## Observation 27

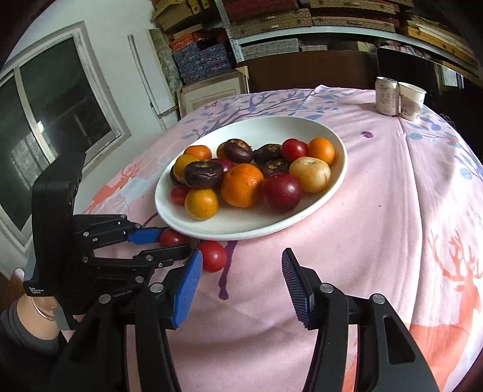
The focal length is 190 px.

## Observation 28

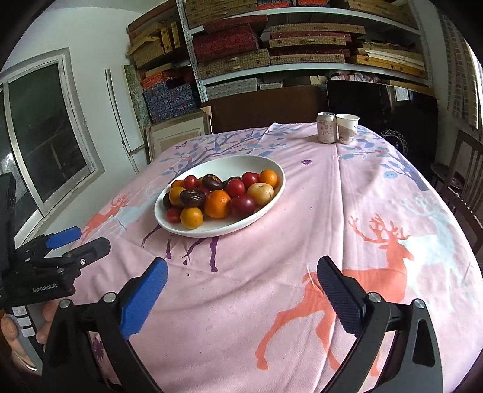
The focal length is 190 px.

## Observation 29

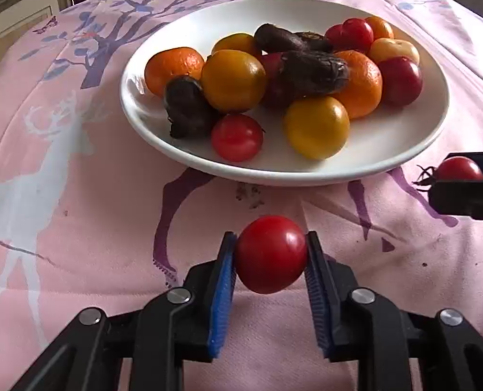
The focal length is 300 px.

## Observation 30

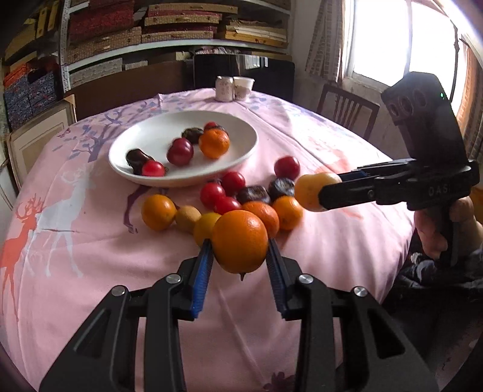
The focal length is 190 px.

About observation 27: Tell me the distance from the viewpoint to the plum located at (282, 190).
0.162 m

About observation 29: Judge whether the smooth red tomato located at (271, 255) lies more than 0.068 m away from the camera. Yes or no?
yes

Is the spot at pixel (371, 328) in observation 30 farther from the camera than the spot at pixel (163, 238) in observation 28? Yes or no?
no

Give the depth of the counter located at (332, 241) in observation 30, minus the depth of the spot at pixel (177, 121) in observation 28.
-1.162 m

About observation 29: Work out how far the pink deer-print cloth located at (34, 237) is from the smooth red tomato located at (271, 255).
0.158 m

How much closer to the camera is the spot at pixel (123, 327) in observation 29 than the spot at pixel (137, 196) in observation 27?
0.235 m

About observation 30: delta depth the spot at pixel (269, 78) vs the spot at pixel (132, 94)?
0.384 m

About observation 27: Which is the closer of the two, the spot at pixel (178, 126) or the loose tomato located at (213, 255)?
the loose tomato located at (213, 255)

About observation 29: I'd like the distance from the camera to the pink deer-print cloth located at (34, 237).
0.159 m

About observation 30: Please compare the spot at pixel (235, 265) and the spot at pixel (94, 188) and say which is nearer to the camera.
the spot at pixel (235, 265)

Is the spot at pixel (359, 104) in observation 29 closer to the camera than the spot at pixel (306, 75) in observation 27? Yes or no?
yes

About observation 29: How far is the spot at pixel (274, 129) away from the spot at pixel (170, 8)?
0.339 m

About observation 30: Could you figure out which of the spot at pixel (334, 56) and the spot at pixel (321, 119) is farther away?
the spot at pixel (334, 56)

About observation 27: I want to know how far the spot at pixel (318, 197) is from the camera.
0.166 m

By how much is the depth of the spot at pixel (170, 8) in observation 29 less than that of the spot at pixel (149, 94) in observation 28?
0.963 m

